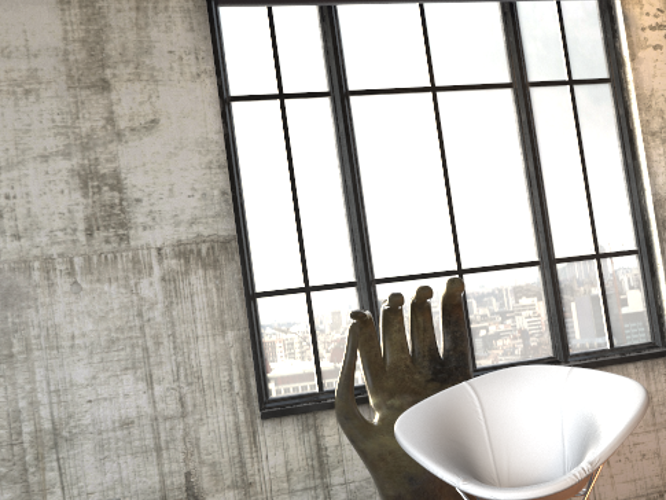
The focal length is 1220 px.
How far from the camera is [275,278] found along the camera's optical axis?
636 cm

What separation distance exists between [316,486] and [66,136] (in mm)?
2131

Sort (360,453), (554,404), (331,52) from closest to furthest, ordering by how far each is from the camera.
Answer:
(554,404) → (360,453) → (331,52)

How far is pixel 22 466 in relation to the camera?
18.8ft

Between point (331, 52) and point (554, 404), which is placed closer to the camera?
point (554, 404)

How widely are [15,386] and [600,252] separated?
3.33 m

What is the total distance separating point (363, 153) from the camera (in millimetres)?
6614

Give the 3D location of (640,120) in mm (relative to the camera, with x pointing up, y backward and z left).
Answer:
(767, -7090, -1816)

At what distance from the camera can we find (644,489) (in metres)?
6.76

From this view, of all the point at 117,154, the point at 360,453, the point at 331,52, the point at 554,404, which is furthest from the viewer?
the point at 331,52

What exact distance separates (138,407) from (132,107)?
1.48 meters

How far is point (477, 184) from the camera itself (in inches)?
268

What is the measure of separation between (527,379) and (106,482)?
6.79 ft

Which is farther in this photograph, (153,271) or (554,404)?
(153,271)

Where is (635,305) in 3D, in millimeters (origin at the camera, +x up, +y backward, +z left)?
(-326, -7031, -1769)

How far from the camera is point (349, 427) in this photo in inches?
225

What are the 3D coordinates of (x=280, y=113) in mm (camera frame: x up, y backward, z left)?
(724, -6485, 274)

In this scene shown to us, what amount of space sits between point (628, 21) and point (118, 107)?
10.1ft

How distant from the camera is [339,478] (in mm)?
6212

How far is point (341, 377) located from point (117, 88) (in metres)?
1.83

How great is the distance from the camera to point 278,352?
20.7 ft

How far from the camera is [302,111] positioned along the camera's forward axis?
653 centimetres

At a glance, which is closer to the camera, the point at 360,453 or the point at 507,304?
the point at 360,453
